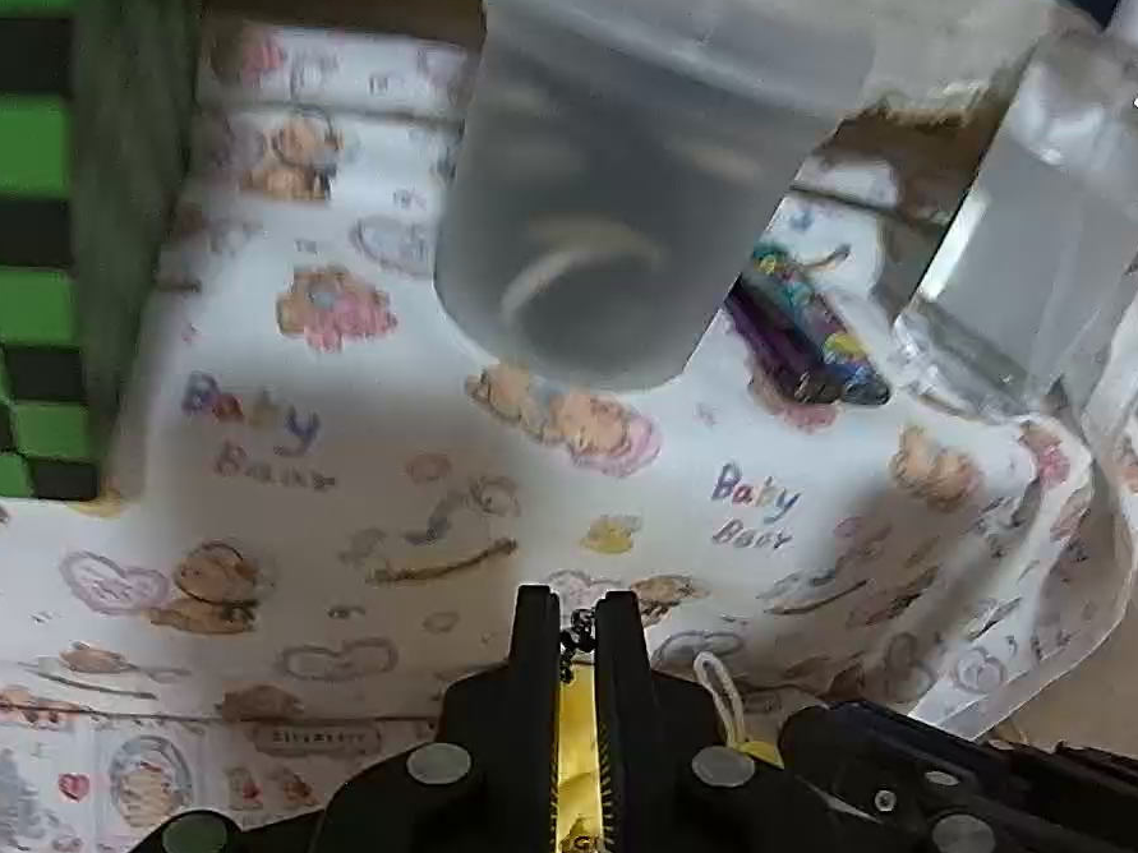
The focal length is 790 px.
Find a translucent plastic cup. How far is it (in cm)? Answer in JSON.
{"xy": [635, 171], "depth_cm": 16.0}
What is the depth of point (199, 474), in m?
0.157
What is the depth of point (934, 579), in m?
0.296
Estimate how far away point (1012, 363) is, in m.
0.281
